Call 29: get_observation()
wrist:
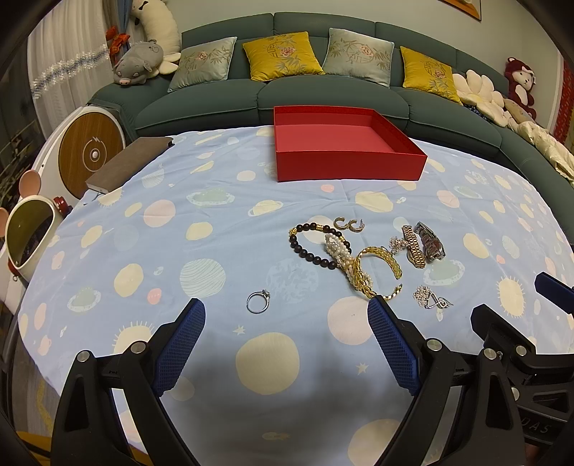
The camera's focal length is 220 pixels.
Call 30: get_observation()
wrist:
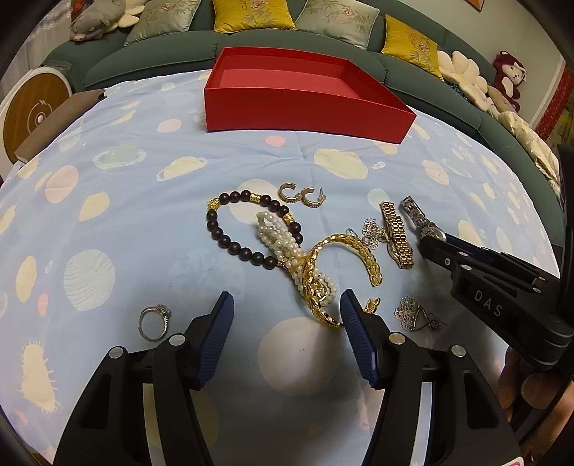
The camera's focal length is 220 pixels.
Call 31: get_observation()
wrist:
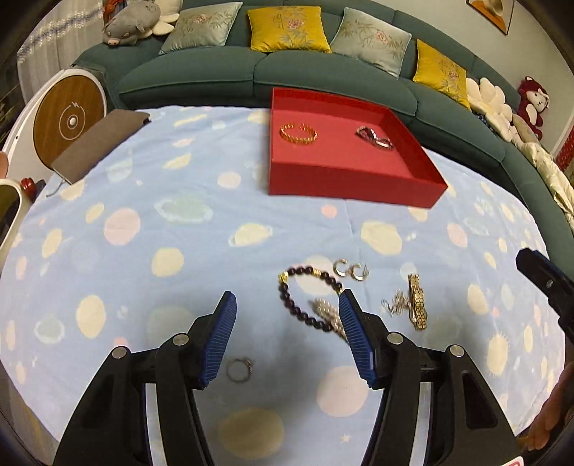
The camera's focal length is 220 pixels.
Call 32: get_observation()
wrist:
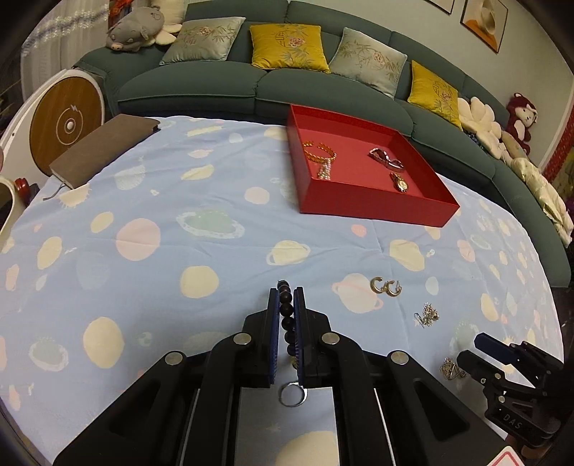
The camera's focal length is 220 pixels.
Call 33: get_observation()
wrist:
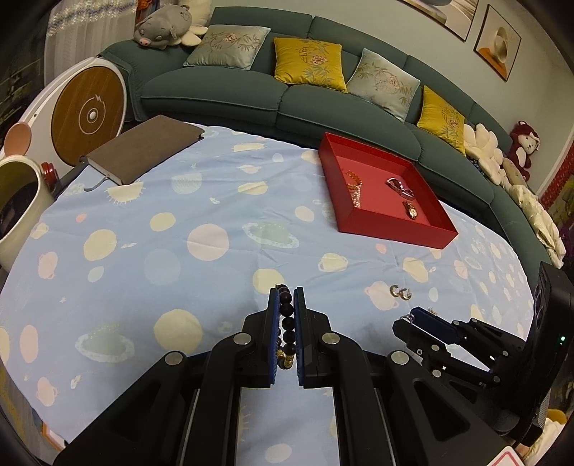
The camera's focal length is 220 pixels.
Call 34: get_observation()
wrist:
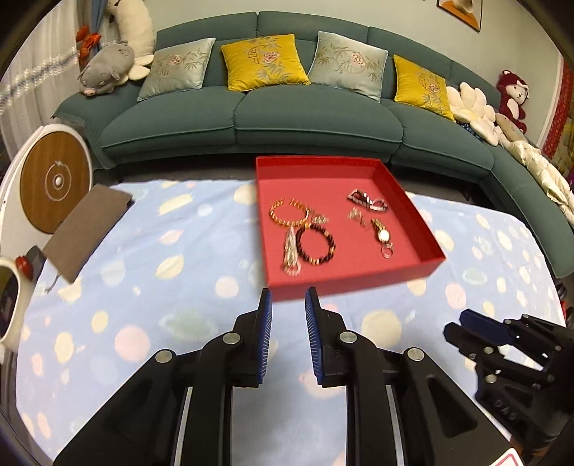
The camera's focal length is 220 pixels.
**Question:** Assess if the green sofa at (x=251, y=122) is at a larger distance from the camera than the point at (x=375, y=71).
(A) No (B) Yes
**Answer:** (A)

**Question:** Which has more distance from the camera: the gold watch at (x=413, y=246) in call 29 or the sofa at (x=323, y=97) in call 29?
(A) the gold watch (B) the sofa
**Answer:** (B)

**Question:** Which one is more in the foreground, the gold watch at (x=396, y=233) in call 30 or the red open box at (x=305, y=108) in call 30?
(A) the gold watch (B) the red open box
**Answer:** (A)

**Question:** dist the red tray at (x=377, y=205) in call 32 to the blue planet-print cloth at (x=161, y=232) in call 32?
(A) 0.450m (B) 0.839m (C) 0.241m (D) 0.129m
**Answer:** (C)

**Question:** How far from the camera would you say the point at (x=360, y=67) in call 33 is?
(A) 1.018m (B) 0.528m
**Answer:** (A)

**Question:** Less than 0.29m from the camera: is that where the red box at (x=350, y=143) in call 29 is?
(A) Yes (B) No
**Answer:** (B)

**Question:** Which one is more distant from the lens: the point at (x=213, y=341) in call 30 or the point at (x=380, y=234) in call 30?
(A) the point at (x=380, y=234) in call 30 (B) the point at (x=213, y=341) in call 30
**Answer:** (A)

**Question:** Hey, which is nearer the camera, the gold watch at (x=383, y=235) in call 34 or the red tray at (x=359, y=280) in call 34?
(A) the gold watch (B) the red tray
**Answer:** (B)

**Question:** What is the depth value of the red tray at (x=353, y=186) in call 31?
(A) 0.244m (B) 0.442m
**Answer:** (A)

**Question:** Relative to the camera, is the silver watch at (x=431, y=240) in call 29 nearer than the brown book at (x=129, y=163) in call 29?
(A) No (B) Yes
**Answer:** (B)

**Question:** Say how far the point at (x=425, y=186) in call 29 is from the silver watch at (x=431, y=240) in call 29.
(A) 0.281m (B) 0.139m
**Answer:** (B)

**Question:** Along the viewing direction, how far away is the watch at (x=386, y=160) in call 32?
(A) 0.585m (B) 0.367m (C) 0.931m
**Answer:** (B)

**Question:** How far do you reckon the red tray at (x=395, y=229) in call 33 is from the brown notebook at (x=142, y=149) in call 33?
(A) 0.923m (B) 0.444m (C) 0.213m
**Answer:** (B)

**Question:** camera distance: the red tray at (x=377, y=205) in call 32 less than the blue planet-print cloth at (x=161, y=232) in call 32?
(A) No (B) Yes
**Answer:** (A)

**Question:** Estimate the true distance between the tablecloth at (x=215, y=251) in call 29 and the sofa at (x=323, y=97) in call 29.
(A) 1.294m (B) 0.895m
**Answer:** (B)

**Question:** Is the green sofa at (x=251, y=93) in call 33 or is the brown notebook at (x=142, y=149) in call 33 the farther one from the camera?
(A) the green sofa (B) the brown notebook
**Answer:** (A)

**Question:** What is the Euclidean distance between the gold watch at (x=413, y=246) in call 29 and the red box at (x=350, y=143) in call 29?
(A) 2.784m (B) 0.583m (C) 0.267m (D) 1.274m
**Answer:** (C)

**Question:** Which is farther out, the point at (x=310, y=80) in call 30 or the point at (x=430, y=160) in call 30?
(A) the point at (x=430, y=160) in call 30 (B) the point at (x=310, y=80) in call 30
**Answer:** (B)

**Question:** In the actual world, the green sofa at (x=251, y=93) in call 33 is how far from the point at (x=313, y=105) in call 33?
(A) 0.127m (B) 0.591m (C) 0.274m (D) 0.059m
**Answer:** (C)

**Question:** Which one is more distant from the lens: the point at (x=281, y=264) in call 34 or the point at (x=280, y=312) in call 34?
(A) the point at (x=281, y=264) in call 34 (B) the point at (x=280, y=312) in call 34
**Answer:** (A)

